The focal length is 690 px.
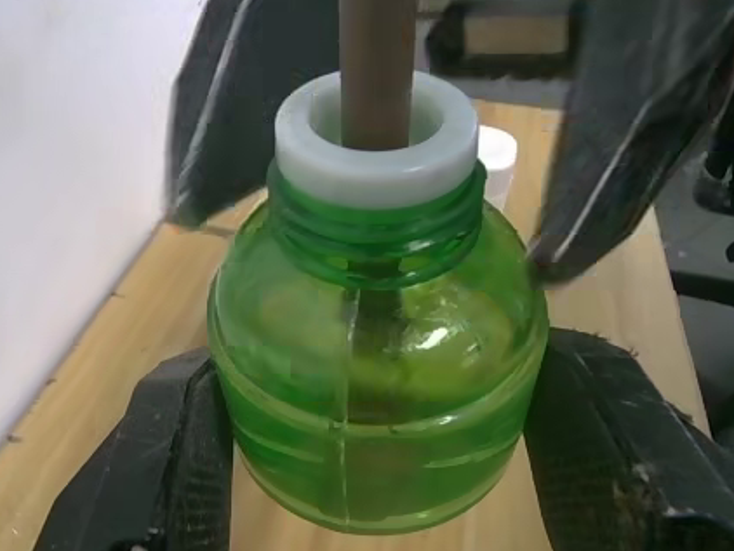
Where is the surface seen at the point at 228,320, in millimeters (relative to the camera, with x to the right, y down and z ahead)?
(-17, 6, 82)

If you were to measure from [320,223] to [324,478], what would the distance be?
0.033m

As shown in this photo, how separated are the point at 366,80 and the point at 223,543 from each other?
0.184 feet

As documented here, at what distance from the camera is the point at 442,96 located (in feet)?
0.250

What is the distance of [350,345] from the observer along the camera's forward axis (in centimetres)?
7.5

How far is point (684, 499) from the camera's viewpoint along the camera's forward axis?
6.3 centimetres

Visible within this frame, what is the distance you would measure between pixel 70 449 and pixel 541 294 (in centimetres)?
26.0

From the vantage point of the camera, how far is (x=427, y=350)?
7.5 centimetres

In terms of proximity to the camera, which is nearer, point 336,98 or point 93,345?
point 336,98

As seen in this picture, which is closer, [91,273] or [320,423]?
[320,423]

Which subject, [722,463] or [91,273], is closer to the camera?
[722,463]

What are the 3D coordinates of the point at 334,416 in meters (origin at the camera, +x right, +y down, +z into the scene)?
(-0.004, 0.016, 0.078)

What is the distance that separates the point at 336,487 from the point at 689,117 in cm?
5.7

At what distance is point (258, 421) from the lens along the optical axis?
8.3 cm

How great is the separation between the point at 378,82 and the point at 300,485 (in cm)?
5.0

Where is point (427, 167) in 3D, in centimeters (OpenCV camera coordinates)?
(0.6, -1.1, 6.9)

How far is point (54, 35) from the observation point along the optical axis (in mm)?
295

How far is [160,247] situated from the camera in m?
0.403

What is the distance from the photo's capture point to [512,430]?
8.5 cm

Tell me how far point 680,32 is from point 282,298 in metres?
0.050

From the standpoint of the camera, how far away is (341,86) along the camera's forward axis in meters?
0.069
